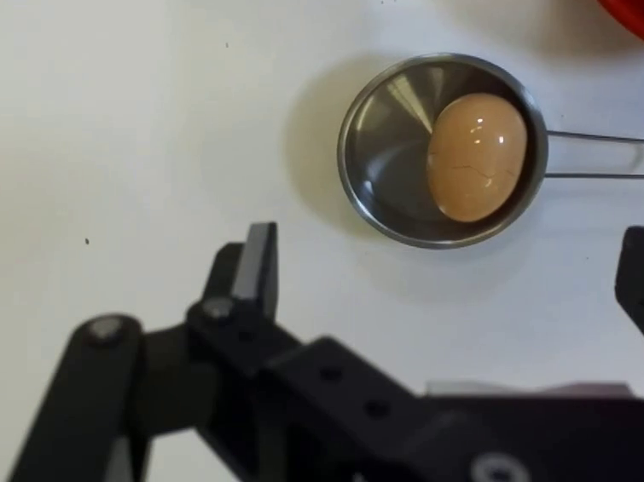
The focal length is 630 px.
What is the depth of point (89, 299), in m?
0.386
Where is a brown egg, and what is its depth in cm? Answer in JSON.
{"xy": [481, 131], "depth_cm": 27.9}
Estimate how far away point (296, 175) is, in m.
0.340
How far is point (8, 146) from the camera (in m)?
0.358
